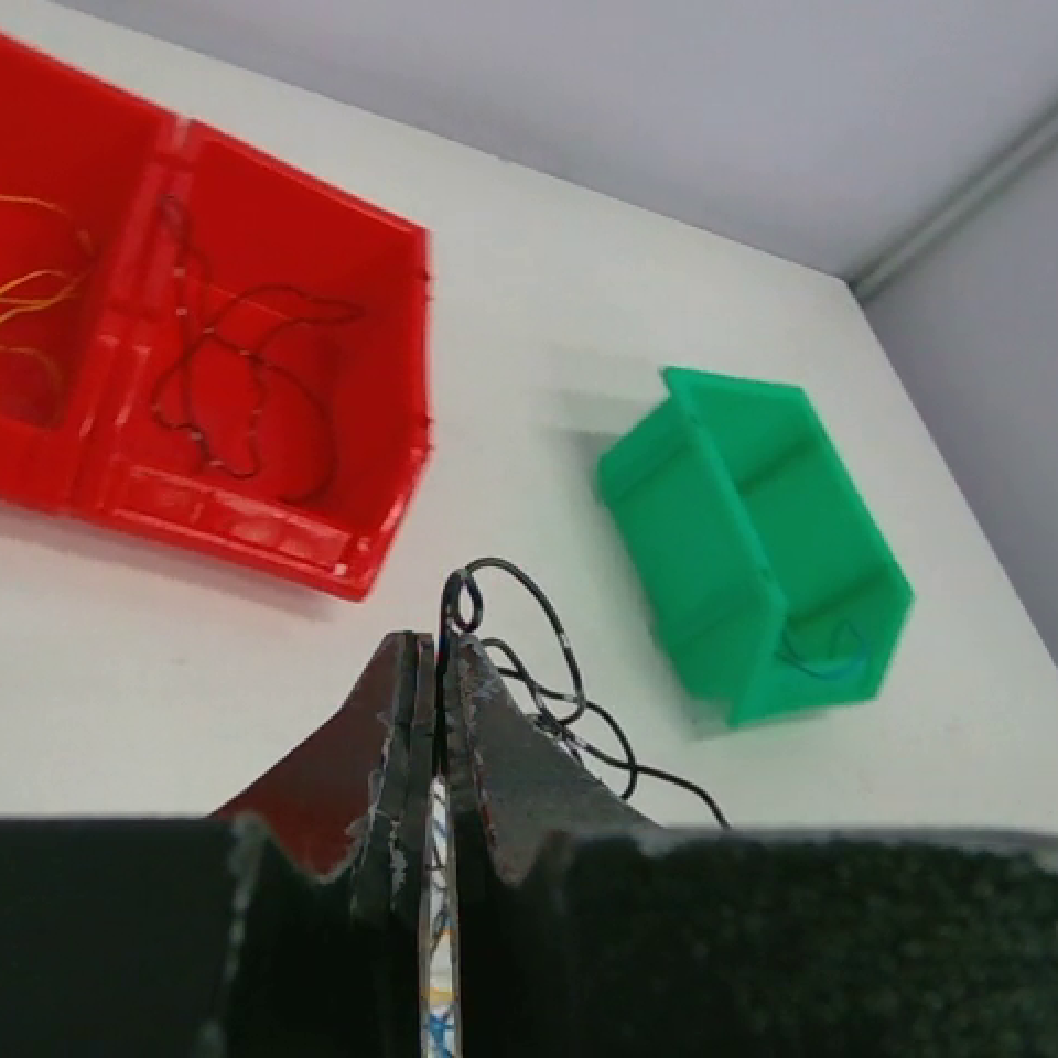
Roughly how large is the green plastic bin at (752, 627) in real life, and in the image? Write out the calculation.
Physical span ≈ 18.0 cm
Edge pixels: (668, 401), (833, 703)
Span in the image = √((833 − 668)² + (703 − 401)²) = 344 px
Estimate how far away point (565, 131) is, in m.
0.703
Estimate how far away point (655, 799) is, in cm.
44.7
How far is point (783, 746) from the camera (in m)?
0.513
